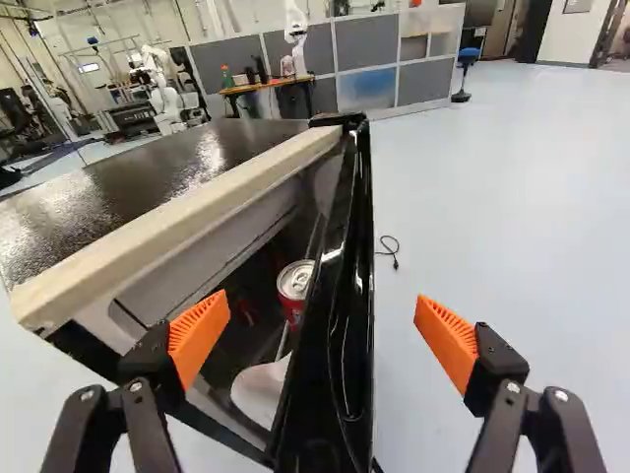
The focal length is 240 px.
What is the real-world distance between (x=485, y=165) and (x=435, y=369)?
1947mm

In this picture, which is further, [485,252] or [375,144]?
[375,144]

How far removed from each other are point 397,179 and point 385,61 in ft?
7.49

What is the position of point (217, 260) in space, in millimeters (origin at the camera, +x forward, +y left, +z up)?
(361, 165, -23)

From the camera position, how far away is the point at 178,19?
557.1 centimetres

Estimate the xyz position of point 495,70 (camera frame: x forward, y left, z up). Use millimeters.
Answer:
(5739, -4272, 4366)

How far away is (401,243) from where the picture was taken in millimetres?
1360

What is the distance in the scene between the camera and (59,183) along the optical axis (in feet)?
1.15

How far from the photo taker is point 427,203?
65.47 inches

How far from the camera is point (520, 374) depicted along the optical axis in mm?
107

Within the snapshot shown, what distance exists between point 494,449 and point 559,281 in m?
1.40

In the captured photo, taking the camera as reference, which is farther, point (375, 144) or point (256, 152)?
point (375, 144)

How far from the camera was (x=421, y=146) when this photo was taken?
2.57 metres

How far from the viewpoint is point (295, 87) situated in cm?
292.7

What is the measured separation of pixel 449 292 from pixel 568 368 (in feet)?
1.45

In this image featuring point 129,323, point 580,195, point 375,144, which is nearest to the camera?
point 129,323

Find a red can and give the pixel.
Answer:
(294, 283)

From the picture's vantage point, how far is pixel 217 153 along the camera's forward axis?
14.44 inches
